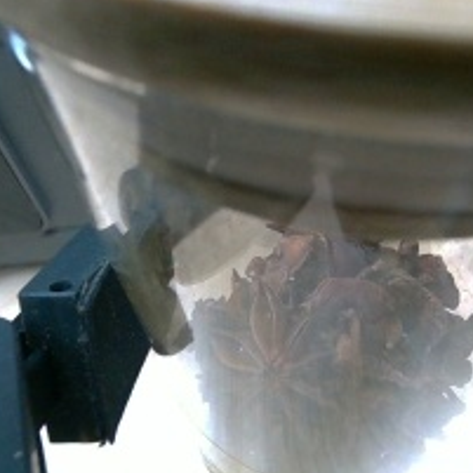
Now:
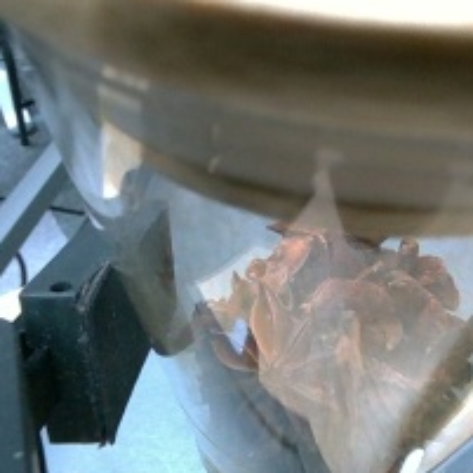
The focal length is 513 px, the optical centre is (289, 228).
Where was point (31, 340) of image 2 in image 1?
on the gripper
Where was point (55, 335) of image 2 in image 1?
on the gripper
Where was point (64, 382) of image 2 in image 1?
on the gripper
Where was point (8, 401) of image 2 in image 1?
on the gripper
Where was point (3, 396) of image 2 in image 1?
on the gripper
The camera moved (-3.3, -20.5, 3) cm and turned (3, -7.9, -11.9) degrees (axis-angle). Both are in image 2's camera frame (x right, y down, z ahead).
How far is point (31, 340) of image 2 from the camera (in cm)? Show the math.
Match in image 1: it moves with the camera, so can't triangulate
Depth by eye ≈ 7.4 cm
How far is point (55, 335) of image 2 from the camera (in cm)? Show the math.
Match in image 1: it moves with the camera, so can't triangulate
Depth by eye ≈ 7.3 cm
